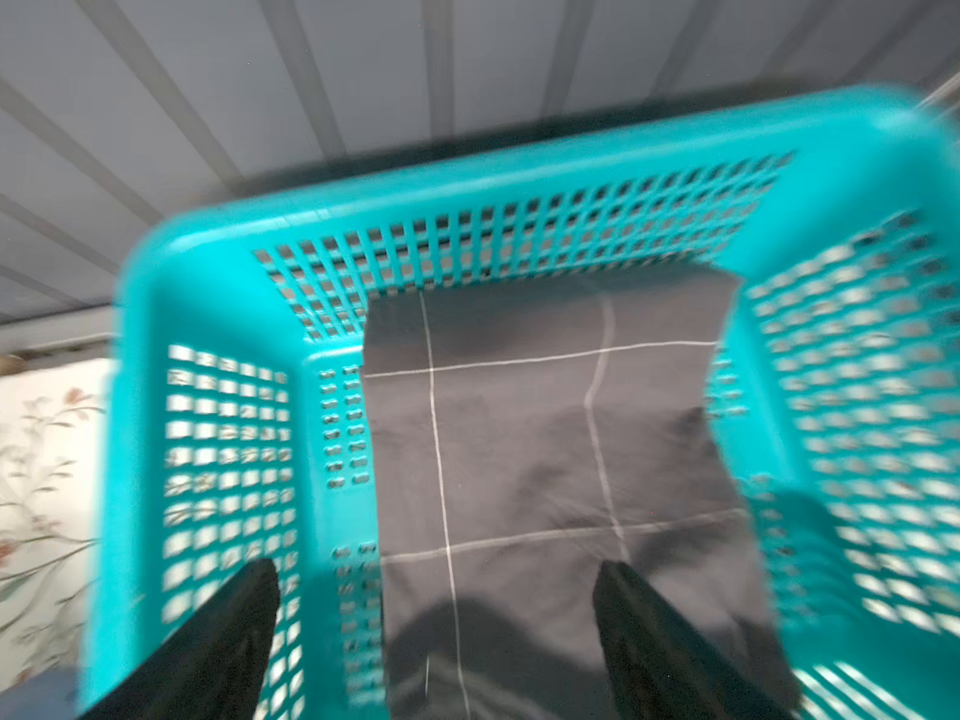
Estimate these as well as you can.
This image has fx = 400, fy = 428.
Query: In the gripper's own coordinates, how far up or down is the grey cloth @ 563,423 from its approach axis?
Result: The up/down offset of the grey cloth @ 563,423 from the tool axis, in gripper coordinates, is 0.033 m down.
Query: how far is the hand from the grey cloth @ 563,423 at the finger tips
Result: Roughly 0.128 m.
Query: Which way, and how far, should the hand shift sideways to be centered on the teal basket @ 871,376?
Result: For the teal basket @ 871,376: 0.205 m to the right.
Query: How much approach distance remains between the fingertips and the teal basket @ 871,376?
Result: Close to 0.109 m.
